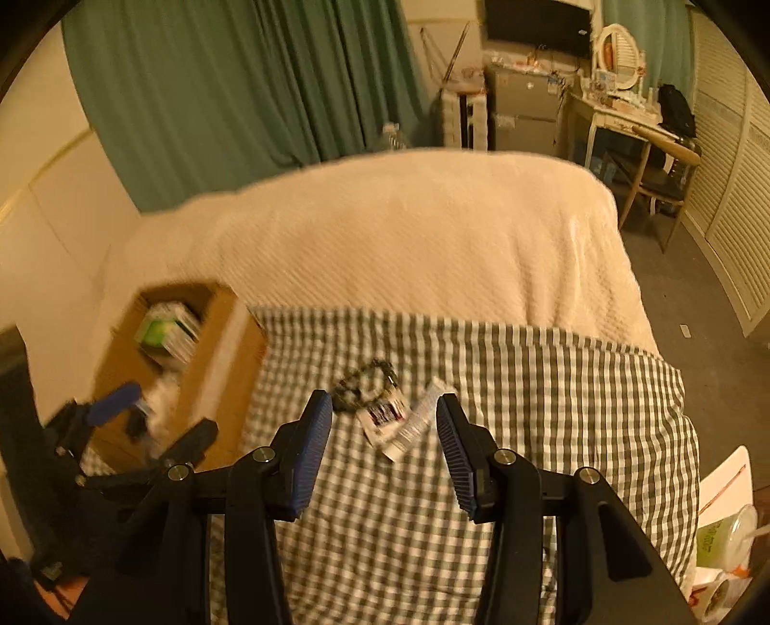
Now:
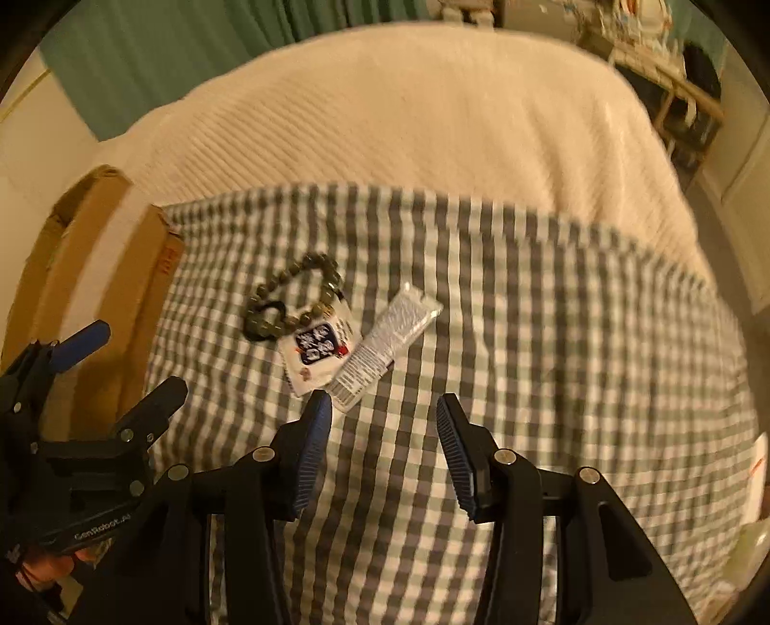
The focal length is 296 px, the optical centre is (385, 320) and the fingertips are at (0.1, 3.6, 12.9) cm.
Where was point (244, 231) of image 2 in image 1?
[323, 339]
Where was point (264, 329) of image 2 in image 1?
[347, 405]
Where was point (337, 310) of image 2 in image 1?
[394, 394]
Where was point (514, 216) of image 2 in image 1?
[498, 331]
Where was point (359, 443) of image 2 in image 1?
[410, 475]
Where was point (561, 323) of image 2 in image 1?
[527, 394]
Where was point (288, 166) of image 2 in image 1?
[350, 291]
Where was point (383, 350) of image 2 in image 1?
[424, 416]
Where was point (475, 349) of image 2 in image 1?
[476, 412]
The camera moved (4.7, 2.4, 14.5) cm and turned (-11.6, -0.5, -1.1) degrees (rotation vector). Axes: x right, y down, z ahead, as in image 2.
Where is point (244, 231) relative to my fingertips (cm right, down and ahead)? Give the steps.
Match in image 1: (323, 339)
Lens distortion: too large to triangulate
Depth by eye ≈ 22.7 cm
Right of the camera ≈ -12.2 cm
Down from the camera ≈ -7.7 cm
From the fingertips = (right, down, depth) - fingertips = (-12.2, -7.7, 22.7) - (0.1, 3.6, 12.9) = (-12.3, -11.3, 9.8) cm
If I closed now, would that point be between the fingertips? no
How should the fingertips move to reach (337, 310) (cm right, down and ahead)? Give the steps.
Match in image 1: (394, 394)
Lens distortion: small
With the camera's turn undone = (394, 394) rotated by (11.6, 0.5, 1.1) degrees = (395, 333)
Parallax in x = 395 - 337 = 58 px
Pixels from centre = 395 - 385 = 10 px
Depth = (focal length × move right - pixels from centre × move ahead) / parallax = (296 × 4.7 - 10 × 14.5) / 58 = (1391.2 - 145) / 58 = 1246.2 / 58 = 21.5 cm
Right of the camera = (x - centre x) × depth / focal length = (337 - 385) × 21.5 / 296 = -3.5 cm
Down from the camera = (y - centre y) × depth / focal length = (310 - 320) × 21.5 / 296 = -0.7 cm
From the fingertips = (right, down, depth) - fingertips = (-3.5, -0.7, 21.5) - (0.1, 3.6, 12.9) = (-3.6, -4.3, 8.6) cm
If I closed now, would that point be between the fingertips? no
